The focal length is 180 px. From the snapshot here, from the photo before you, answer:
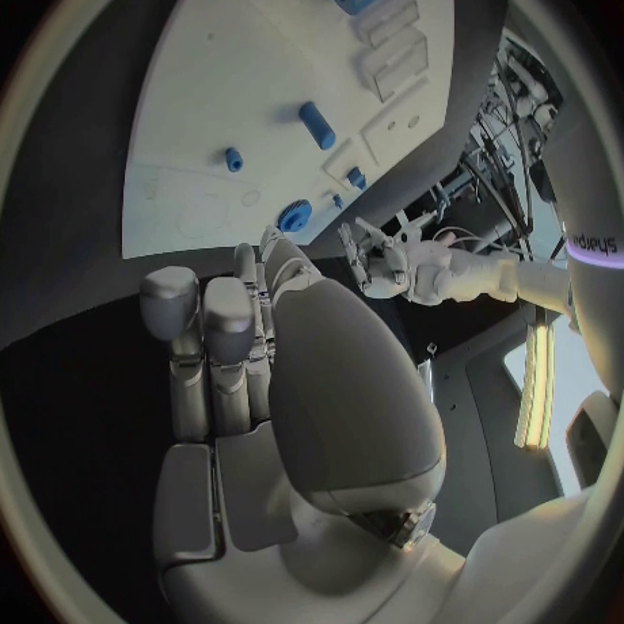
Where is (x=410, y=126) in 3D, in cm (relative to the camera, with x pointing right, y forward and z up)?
(16.0, 20.8, 23.7)

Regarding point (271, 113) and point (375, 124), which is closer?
point (271, 113)

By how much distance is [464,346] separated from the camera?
2.314m

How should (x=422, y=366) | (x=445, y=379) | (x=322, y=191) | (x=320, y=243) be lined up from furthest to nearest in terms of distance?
(x=422, y=366) → (x=445, y=379) → (x=320, y=243) → (x=322, y=191)

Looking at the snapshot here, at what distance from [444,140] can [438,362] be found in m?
2.988

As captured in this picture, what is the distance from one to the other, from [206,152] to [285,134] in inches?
3.20

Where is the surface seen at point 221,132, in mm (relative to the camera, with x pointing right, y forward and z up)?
(-77, 115, 123)

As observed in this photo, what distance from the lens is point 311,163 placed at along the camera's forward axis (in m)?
0.212

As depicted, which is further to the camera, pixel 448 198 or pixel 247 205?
pixel 448 198

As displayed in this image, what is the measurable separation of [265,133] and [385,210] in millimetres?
564

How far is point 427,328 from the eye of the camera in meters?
2.668

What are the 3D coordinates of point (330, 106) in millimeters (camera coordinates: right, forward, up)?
(20, 144, 173)

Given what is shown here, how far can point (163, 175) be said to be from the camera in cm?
11.1

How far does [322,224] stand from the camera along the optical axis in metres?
0.408

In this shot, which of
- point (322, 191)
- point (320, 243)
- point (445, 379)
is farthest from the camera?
point (445, 379)

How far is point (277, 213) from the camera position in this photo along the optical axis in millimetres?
272

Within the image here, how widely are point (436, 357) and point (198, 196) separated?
3.427 m

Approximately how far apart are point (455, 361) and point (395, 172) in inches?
113.74

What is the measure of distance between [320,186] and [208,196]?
0.177m

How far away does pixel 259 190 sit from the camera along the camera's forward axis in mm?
207

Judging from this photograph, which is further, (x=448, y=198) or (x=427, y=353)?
(x=427, y=353)

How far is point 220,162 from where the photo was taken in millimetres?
139

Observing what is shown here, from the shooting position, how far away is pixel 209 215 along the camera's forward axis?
0.189m
